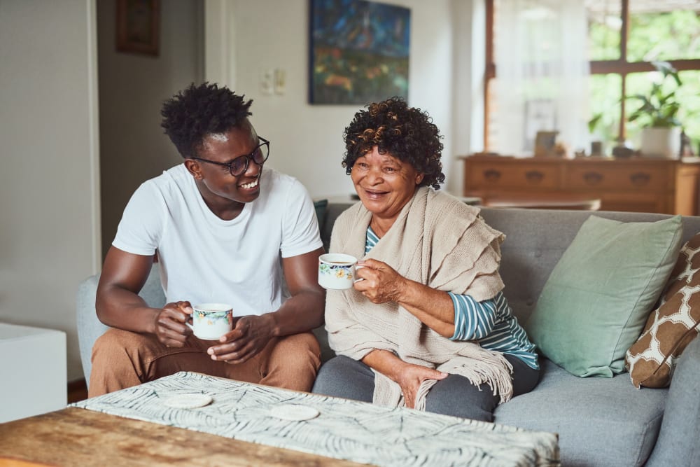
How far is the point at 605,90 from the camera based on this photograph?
5.70m

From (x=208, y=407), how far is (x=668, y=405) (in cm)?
96

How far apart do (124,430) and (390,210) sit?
0.89 meters

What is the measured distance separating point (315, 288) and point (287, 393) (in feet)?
1.84

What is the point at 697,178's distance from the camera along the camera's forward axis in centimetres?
511

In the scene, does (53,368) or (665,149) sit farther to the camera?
(665,149)

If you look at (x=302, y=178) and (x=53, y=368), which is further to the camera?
(x=302, y=178)

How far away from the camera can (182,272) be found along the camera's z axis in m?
2.17

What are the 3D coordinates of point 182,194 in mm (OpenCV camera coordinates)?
(-444, -102, 2178)

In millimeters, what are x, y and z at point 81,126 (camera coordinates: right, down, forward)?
(-1060, -423, 3248)

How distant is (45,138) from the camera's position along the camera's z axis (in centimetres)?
316

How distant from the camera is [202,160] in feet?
6.83

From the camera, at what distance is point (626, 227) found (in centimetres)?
218

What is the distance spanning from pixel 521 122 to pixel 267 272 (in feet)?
13.4

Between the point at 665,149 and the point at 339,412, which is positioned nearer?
the point at 339,412

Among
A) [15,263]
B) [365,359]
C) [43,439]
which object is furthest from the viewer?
[15,263]

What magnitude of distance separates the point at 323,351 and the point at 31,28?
1725mm

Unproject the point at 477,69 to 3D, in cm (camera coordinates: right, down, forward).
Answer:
(94, -121, 609)

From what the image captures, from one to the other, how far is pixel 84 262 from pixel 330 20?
2.16 m

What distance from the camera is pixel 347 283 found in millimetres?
1798

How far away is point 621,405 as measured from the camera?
180 cm

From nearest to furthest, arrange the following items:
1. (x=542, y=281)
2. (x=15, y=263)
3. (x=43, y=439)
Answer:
(x=43, y=439)
(x=542, y=281)
(x=15, y=263)

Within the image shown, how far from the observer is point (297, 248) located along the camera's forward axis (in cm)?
217
